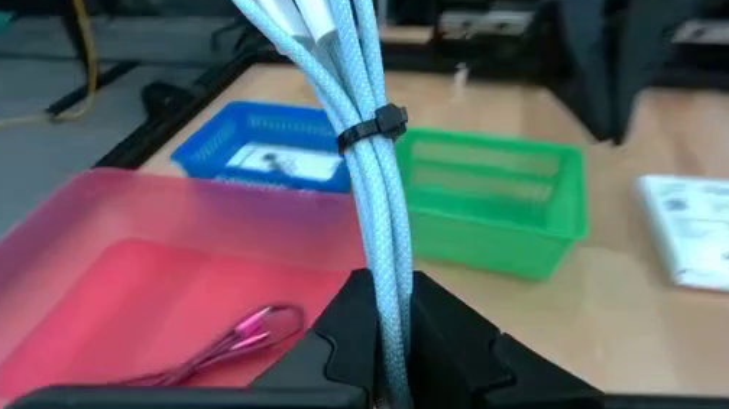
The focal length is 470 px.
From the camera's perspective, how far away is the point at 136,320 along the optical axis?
1.069 feet

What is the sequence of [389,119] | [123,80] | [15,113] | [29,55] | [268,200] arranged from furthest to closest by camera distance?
[29,55]
[123,80]
[15,113]
[268,200]
[389,119]

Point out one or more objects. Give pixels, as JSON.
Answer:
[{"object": "red cable", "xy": [227, 349]}, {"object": "bundled light blue cable", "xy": [356, 120]}]

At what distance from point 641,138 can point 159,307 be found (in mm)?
490

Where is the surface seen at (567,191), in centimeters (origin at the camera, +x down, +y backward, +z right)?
(-1.0, -37.2, 15.6)

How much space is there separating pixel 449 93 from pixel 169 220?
15.03 inches

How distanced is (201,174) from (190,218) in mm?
47

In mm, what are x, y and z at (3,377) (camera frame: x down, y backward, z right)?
(115, -288, -238)

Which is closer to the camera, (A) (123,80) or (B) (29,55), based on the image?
(A) (123,80)

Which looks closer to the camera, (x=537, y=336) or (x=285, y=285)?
(x=537, y=336)

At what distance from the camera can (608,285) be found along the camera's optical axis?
0.346 metres

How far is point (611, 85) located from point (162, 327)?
31.3 cm

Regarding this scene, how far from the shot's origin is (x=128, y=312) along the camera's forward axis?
331mm

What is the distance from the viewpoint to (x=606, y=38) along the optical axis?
9.86 inches

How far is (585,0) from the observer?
253 mm

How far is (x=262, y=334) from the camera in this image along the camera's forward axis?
30.6cm

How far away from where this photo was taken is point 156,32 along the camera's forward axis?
3.667 m

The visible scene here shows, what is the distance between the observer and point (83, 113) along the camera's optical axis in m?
2.559
